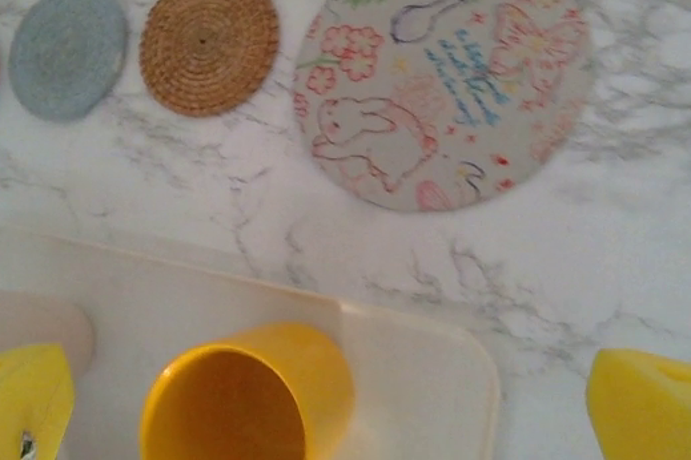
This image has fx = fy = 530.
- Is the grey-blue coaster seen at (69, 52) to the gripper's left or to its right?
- left
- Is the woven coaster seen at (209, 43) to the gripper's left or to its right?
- left
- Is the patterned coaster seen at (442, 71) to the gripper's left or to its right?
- right
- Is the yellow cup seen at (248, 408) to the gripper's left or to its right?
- left
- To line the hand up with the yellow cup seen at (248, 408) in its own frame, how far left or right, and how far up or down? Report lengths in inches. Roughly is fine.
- left by 2 inches / down by 7 inches
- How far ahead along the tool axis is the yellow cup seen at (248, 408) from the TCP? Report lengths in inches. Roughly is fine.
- 6 inches
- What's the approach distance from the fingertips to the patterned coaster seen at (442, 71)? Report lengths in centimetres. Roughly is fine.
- 25 centimetres
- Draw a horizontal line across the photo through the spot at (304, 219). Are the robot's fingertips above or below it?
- below
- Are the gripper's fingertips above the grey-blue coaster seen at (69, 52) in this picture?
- no
